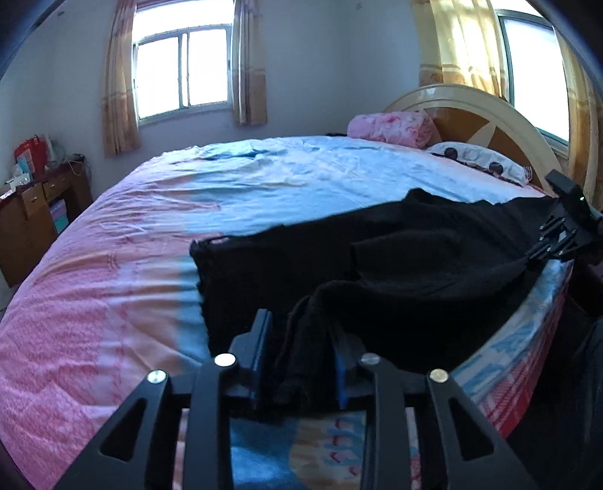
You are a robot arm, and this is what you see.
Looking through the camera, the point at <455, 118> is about 1076mm away.
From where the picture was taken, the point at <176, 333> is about 143mm away.
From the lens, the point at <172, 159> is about 814mm away.
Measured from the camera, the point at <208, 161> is 652mm away.
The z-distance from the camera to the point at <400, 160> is 699mm.
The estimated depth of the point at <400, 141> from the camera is 1189mm.
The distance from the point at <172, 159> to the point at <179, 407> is 1008mm.
